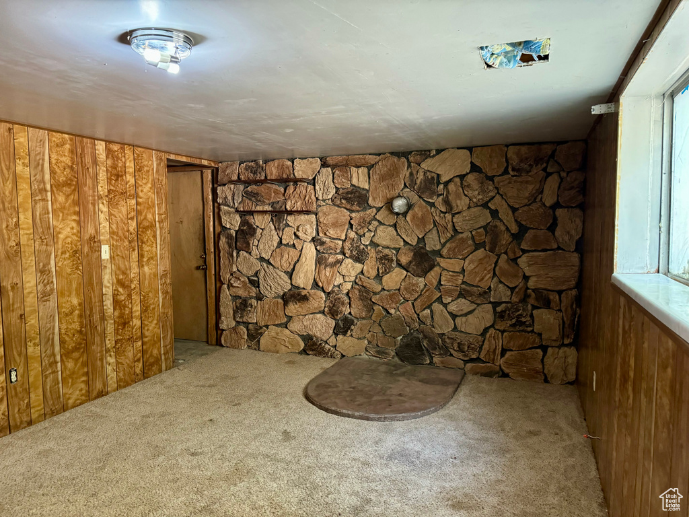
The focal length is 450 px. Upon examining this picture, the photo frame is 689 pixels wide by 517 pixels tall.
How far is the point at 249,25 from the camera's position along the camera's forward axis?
136 cm

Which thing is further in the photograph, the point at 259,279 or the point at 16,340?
the point at 259,279

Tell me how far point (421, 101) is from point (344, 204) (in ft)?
6.30

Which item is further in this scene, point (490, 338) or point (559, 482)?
point (490, 338)

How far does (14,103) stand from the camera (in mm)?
2201

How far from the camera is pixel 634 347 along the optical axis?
61.2 inches

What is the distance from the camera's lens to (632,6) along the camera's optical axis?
124cm

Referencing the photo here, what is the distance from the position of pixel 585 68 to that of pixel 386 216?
2.29 m

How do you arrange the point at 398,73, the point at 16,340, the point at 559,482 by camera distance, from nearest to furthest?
1. the point at 398,73
2. the point at 559,482
3. the point at 16,340

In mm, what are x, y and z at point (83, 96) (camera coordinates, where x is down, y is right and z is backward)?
(-755, -1216, -2088)

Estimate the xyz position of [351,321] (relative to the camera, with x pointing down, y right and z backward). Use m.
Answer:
(0.58, 0.07, -4.14)

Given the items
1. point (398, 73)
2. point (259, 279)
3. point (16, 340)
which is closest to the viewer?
point (398, 73)

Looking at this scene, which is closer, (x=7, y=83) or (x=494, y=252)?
(x=7, y=83)

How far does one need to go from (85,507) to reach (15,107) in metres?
1.97

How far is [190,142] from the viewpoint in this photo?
3334 millimetres

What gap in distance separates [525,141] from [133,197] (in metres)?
3.05

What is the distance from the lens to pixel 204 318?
4.77m

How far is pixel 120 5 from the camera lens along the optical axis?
1223 millimetres

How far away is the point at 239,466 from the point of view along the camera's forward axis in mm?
2324

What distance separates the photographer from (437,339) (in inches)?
151

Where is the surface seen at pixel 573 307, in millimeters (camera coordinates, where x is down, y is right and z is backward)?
(376, 1743, -3404)

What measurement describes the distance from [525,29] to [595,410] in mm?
1959

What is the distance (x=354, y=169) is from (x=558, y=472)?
2.75m
